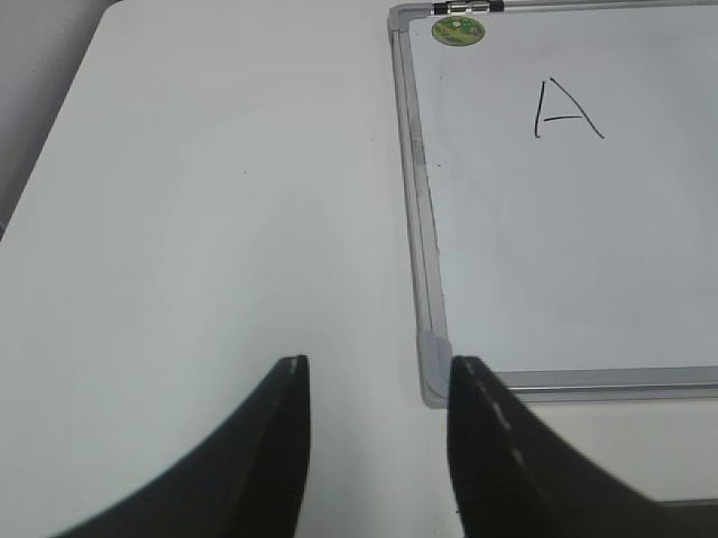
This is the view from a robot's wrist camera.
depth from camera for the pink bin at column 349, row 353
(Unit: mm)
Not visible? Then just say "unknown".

unknown

